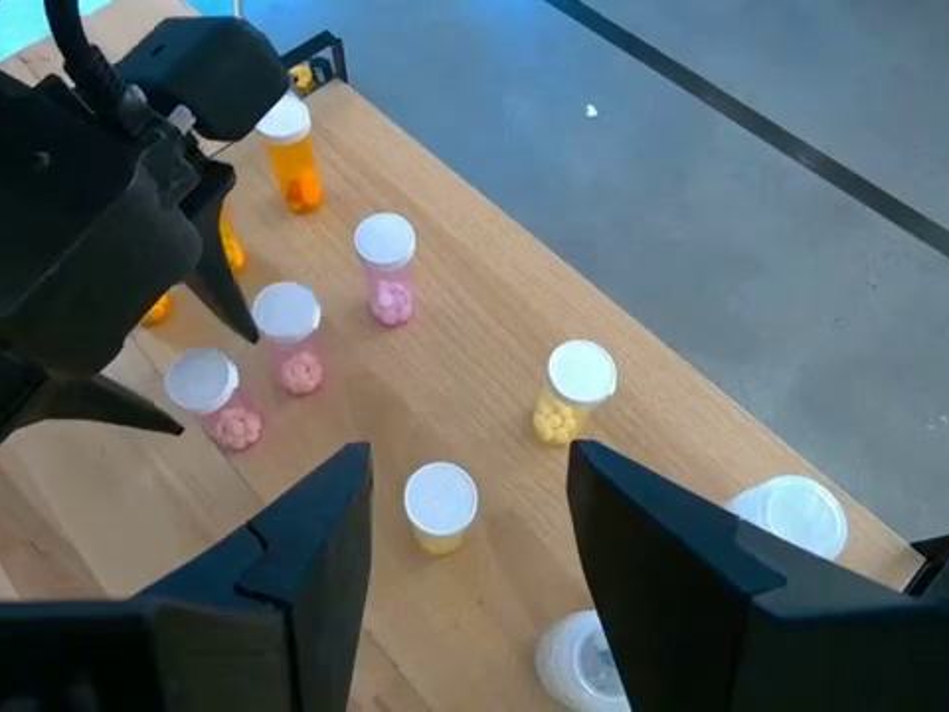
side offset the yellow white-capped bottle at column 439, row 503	Left 0.004 meters.
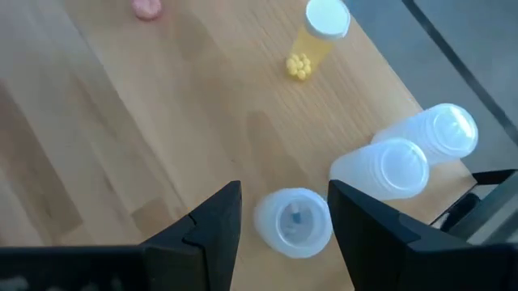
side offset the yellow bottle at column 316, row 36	Right 0.019 meters.
